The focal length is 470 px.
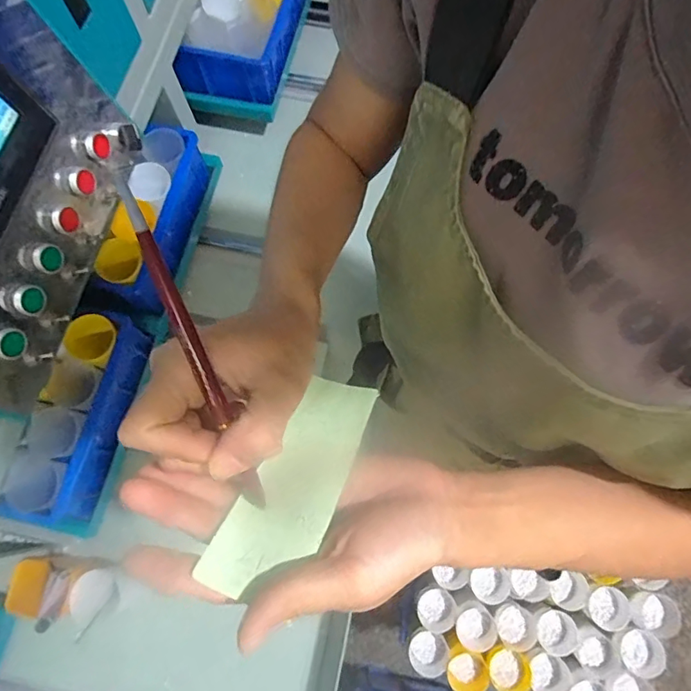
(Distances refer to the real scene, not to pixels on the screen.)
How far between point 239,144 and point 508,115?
772 mm

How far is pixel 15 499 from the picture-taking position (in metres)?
0.575

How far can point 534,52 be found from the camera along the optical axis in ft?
0.645

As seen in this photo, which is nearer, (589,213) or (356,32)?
(589,213)

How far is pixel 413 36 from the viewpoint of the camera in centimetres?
23.9

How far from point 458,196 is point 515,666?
0.785m

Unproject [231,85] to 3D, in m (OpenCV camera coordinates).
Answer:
(-0.194, -0.444, 0.808)

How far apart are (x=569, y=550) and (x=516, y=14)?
26.5cm

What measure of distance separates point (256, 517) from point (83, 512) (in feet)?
1.642

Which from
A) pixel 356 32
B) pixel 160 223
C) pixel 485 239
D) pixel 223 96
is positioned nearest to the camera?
pixel 485 239

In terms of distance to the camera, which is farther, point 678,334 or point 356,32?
point 356,32

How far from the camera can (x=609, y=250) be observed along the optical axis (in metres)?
0.202

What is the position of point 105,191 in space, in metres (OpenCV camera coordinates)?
(-0.263, -0.170, 0.520)

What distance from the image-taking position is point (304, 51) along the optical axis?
0.942m

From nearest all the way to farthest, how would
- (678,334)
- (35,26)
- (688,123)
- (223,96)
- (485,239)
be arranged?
(688,123)
(678,334)
(485,239)
(35,26)
(223,96)

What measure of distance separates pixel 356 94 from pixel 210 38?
571 millimetres

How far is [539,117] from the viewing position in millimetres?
204

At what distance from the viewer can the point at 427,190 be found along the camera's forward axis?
0.261 metres

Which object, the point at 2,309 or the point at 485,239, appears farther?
the point at 2,309

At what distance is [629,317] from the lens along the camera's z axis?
0.679 ft

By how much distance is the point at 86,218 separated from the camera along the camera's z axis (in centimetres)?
51.2

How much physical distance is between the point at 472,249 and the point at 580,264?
0.184ft

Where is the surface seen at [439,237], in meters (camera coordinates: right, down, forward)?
(0.053, -0.061, 0.267)
